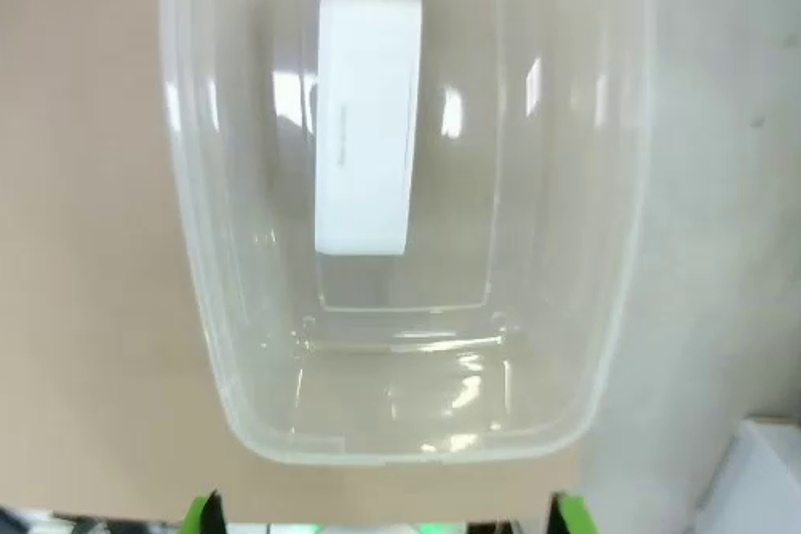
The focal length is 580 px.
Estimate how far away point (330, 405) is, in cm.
37.0
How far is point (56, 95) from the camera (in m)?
0.32
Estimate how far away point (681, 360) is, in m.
1.42
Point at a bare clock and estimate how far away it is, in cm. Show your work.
Pixel: (366, 114)
Edge pixels: (317, 120), (416, 123)
Size in the image = √((416 - 317)² + (123 - 120)²) = 99 px
Actual size ≈ 4.7 cm
Depth = focal length × actual size / size in the image = 580 × 4.7 / 99 = 27.5 cm
